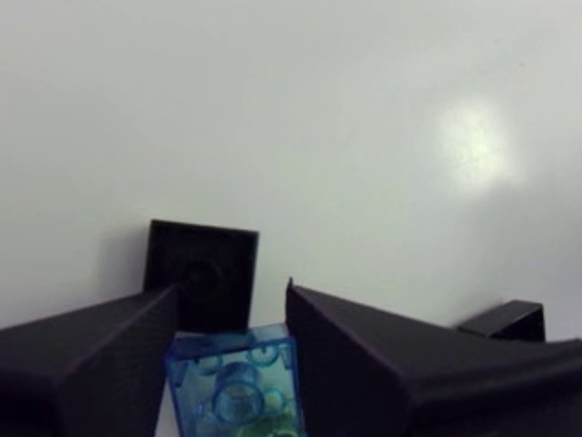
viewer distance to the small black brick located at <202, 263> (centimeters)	11.6
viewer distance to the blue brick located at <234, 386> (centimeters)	10.7
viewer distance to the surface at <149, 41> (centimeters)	13.8
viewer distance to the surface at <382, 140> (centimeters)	15.3
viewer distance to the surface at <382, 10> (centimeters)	15.7
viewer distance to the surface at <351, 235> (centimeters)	14.8
